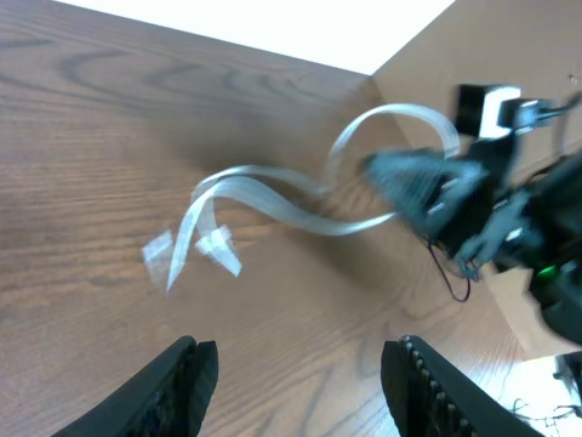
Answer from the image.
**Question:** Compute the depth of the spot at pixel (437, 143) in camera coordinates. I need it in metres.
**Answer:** 0.980 metres

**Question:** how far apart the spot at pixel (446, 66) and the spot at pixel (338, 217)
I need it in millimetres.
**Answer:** 543 millimetres

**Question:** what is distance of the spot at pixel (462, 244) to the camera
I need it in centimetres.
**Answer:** 28.2 centimetres

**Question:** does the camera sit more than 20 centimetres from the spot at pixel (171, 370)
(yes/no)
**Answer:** No

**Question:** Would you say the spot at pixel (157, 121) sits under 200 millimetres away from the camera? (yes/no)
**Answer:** No

